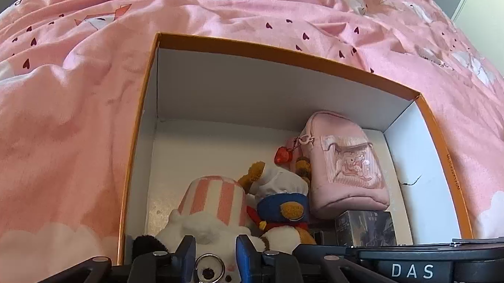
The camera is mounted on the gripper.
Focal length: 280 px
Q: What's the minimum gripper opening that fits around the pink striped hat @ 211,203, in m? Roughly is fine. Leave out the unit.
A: 0.05
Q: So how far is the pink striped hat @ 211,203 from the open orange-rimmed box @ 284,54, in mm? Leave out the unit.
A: 146
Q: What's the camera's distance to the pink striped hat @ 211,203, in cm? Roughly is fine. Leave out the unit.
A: 20
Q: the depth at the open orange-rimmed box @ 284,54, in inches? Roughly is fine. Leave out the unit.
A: 9
